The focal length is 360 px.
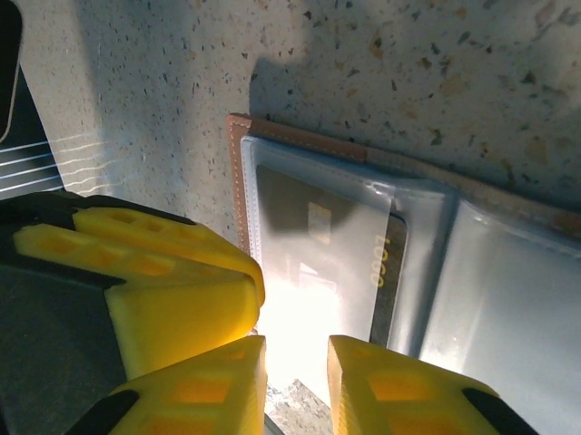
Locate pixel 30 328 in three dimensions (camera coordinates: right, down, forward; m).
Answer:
(-0.057, 0.024, 0.077)

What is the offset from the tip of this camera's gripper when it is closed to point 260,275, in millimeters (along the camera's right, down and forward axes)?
(-11, -17, 18)

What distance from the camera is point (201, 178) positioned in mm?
171

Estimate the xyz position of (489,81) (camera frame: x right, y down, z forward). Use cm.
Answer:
(3.8, -2.7, 6.7)

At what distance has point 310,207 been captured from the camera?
0.101 m

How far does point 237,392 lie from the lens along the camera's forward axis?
6.3cm

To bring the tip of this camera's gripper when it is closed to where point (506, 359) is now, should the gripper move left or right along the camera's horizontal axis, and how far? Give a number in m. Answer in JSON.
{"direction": "right", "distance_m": 0.043}

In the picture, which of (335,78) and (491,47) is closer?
(491,47)

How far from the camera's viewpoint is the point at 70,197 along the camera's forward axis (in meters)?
0.124

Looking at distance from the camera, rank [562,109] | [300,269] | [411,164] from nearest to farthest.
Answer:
[562,109] < [411,164] < [300,269]

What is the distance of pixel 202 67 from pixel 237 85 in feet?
0.073

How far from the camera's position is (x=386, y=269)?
0.088 m

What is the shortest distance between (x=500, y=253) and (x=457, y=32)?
4.3cm

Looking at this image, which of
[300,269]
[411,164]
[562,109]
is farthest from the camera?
[300,269]

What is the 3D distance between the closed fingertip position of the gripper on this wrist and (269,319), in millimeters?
54

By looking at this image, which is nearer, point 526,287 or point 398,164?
point 526,287

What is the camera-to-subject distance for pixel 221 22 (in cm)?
11.8

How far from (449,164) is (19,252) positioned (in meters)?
0.100

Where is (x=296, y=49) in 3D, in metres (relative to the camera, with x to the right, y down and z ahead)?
(0.001, -0.048, 0.099)

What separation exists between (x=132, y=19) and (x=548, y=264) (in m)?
0.189

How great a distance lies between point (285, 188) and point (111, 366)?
0.064m

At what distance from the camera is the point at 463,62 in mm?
69

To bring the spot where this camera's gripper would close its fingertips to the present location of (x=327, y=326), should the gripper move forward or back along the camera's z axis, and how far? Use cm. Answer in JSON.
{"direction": "forward", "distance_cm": 2.3}

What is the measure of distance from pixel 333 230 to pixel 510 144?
0.046 m

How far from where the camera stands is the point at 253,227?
0.424ft

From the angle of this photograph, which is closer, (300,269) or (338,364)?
(338,364)

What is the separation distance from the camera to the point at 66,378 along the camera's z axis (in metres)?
0.080
